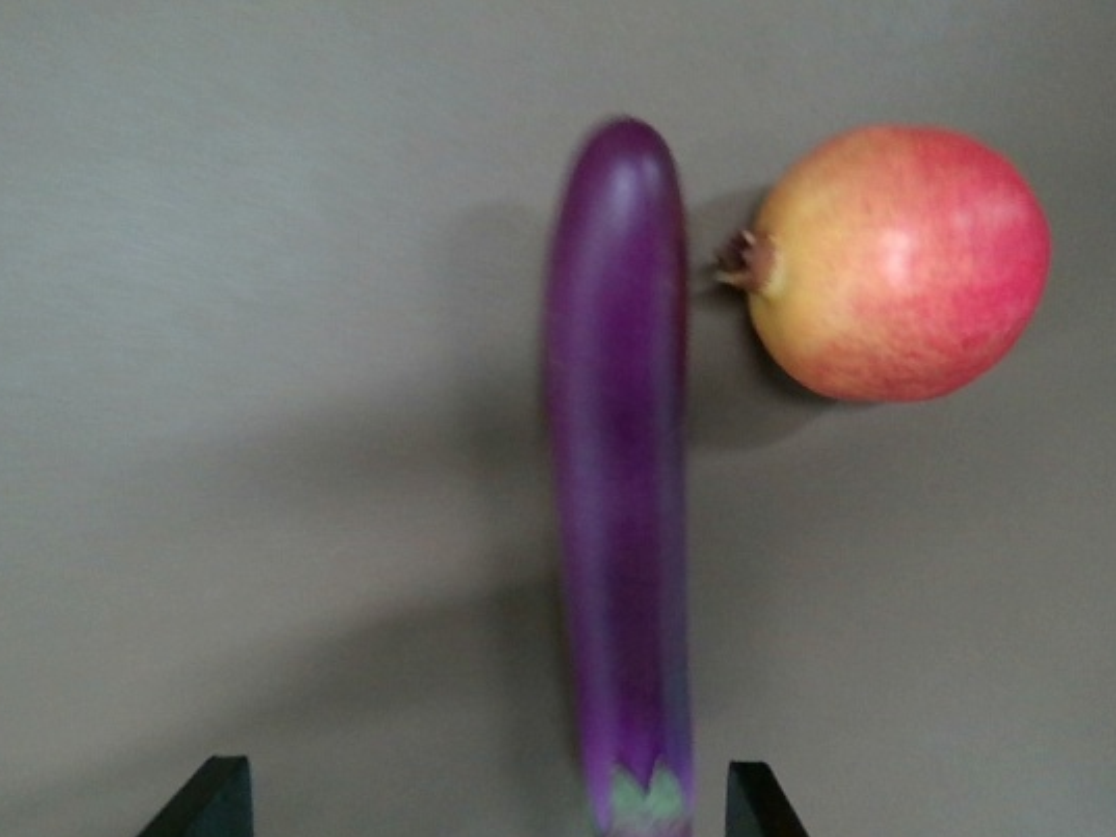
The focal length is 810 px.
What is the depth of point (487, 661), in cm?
26.6
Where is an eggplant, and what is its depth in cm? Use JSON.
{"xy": [620, 503], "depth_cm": 22.4}
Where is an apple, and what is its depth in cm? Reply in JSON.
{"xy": [892, 260], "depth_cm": 20.4}
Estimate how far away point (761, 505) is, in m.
0.28
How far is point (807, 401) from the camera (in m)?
0.27
